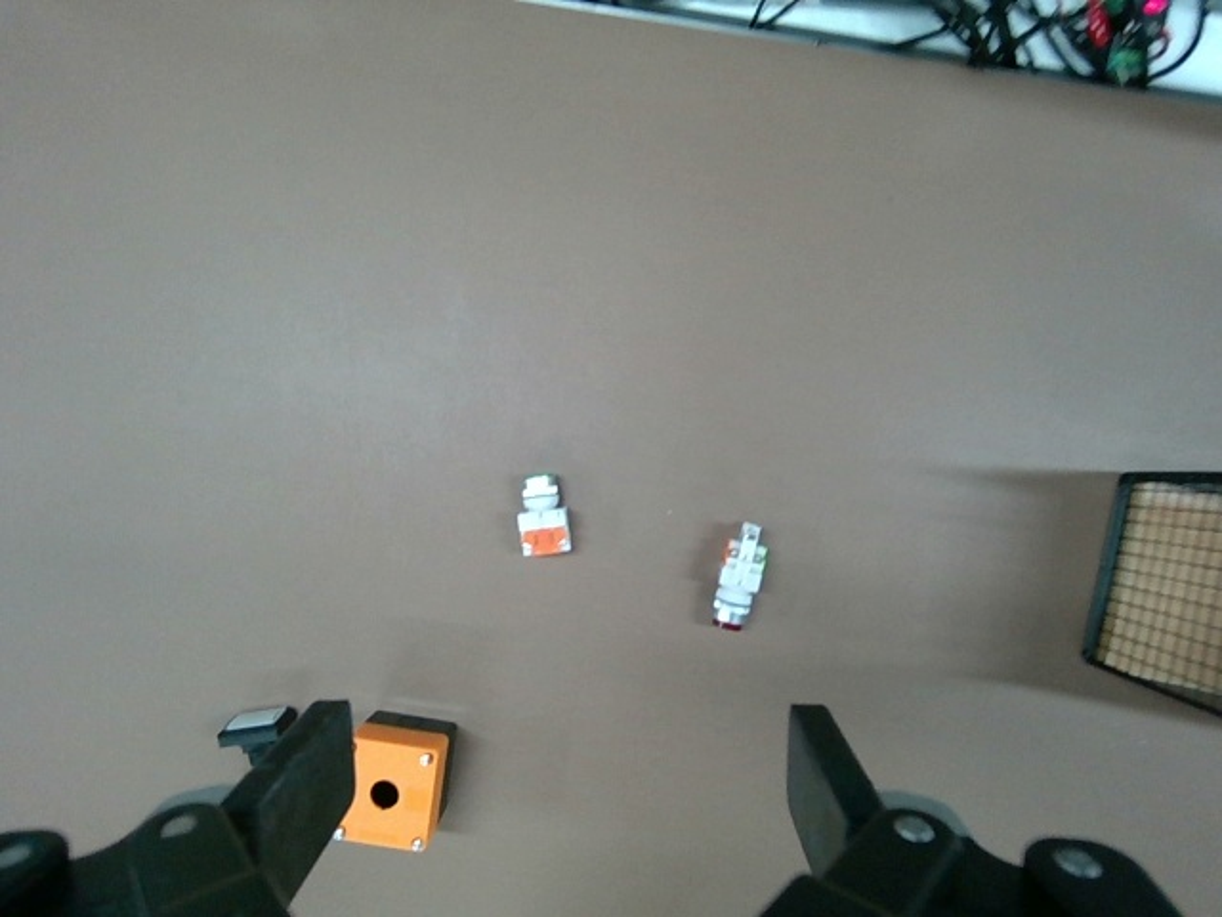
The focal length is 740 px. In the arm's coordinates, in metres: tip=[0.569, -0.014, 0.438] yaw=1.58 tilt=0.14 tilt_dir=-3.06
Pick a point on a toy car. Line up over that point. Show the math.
Toy car: pixel (745, 558)
Going straight down, the gripper lands at: (611, 568)
Offset right in the picture ≈ 0.103 m
Offset up in the picture ≈ 0.009 m
Picture right, in the arm's axes = (cos(yaw), sin(yaw)) = (cos(1.58), sin(1.58)) = (-0.009, 1.000)
Picture up, in the arm's axes = (-sin(yaw), cos(yaw)) = (-1.000, -0.009)
Move = offset right × picture right + offset up × picture up = 0.103 × (-0.009, 1.000) + 0.009 × (-1.000, -0.009) = (-0.010, 0.103) m
New position = tip + move = (0.569, -0.014) + (-0.010, 0.103) = (0.559, 0.089) m
Distance to move = √((-0.010)² + 0.103²) = 0.103 m
Lined up before moving (within 0.02 m)? 0.103 ≥ 0.02, so no
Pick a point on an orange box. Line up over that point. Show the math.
Orange box: pixel (405, 753)
Going straight down, the gripper lands at: (611, 568)
Offset right in the picture ≈ -0.153 m
Offset up in the picture ≈ -0.130 m
Picture right, in the arm's axes = (cos(yaw), sin(yaw)) = (cos(1.58), sin(1.58)) = (-0.009, 1.000)
Picture up, in the arm's axes = (-sin(yaw), cos(yaw)) = (-1.000, -0.009)
Move = offset right × picture right + offset up × picture up = -0.153 × (-0.009, 1.000) + (-0.130) × (-1.000, -0.009) = (0.131, -0.152) m
New position = tip + move = (0.569, -0.014) + (0.131, -0.152) = (0.700, -0.166) m
Distance to move = √(0.131² + (-0.152)²) = 0.201 m
Lined up before moving (within 0.02 m)? 0.201 ≥ 0.02, so no
